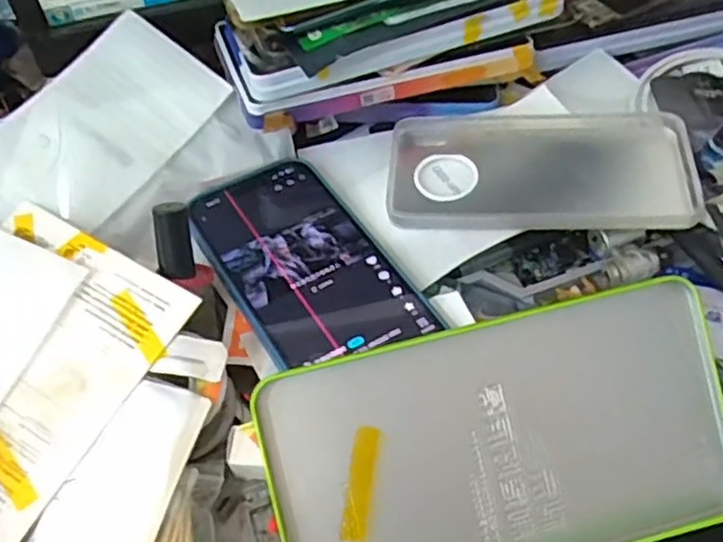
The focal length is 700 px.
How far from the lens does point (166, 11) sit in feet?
1.420

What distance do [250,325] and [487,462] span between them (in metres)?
0.134

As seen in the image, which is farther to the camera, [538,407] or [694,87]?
[694,87]

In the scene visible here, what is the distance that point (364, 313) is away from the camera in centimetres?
35.2

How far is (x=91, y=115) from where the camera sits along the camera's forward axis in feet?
1.314

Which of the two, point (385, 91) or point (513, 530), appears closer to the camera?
point (513, 530)

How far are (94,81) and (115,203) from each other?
0.077 m

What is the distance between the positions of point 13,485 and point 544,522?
226 mm

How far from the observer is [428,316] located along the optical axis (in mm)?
350

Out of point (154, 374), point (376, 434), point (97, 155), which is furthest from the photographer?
point (97, 155)

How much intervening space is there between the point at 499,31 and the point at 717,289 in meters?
0.185

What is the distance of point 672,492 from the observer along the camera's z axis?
0.308m

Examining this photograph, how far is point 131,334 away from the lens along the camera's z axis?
327 mm

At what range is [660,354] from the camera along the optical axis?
0.309 meters

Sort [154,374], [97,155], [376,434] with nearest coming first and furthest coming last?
[376,434], [154,374], [97,155]

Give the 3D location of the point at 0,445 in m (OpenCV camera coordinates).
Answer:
(-0.159, 0.077, 0.309)

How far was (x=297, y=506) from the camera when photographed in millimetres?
279

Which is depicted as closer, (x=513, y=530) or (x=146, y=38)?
(x=513, y=530)

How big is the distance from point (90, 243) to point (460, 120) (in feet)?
0.728

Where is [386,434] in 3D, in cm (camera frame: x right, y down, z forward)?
(1.0, 6.7, 28.5)

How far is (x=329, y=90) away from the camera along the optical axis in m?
0.391

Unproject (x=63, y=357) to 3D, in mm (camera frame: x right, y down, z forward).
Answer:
(-138, 40, 325)

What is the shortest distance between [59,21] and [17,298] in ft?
0.598
